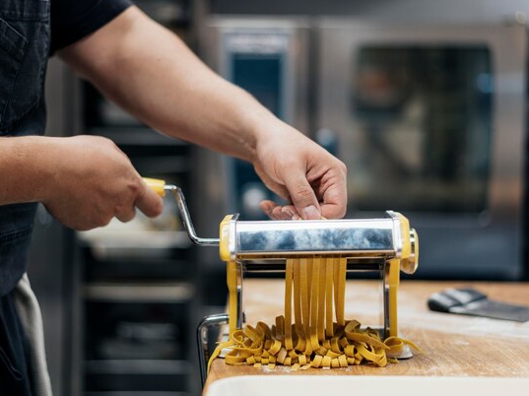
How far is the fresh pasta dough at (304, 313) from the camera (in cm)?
91.6
